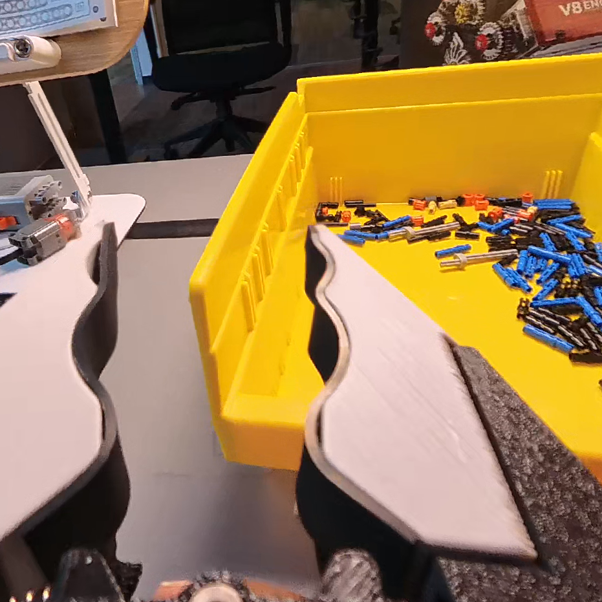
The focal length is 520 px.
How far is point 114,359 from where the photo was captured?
302 millimetres

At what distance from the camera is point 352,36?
4264 millimetres

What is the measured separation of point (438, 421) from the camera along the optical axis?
83 millimetres

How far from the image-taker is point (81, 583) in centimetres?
5.5

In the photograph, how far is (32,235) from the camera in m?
0.38

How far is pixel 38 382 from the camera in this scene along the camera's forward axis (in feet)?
0.26

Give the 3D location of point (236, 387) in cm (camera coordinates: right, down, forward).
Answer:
(-2.8, 3.4, 20.7)

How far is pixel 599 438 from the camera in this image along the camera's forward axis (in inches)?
7.19

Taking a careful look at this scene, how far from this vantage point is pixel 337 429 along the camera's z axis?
0.262 feet

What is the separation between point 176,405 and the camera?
0.27 metres
